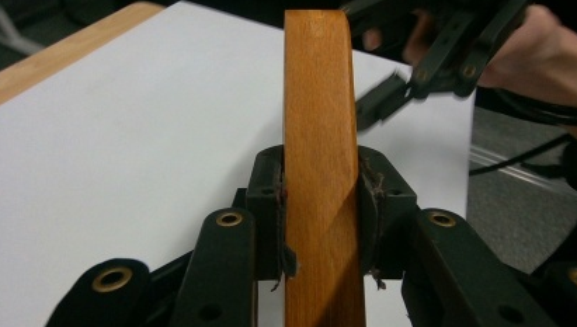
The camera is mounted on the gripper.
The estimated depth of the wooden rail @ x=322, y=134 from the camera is 9.9 cm.
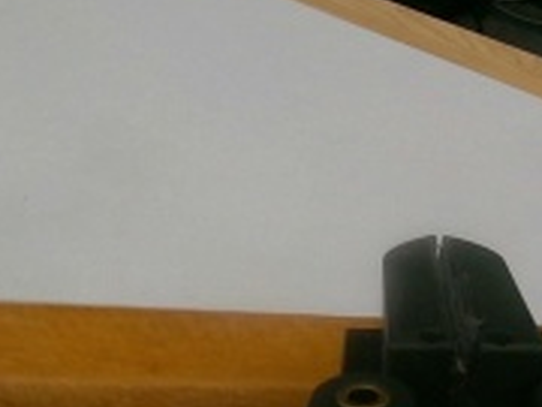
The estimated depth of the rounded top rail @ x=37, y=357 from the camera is 9.6 cm.
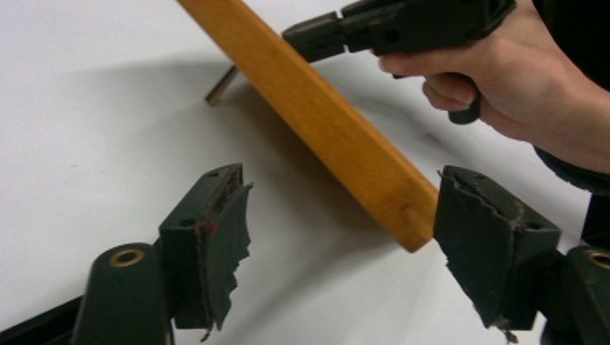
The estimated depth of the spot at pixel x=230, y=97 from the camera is 24.0 cm.
